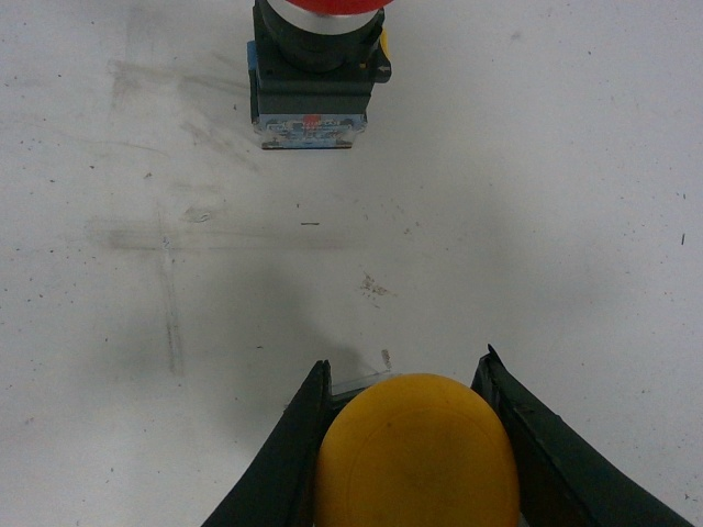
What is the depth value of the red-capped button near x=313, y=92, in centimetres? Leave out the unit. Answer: 12.1
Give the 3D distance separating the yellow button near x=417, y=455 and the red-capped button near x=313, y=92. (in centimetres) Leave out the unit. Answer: 9.6
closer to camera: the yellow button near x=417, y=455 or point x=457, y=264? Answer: yellow button near x=417, y=455
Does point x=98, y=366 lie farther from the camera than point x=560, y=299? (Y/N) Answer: N
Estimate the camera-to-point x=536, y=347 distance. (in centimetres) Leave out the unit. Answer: 15.8
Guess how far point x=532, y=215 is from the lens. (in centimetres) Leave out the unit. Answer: 16.6
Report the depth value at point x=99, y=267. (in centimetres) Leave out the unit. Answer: 13.6
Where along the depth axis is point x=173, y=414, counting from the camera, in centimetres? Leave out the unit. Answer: 13.3
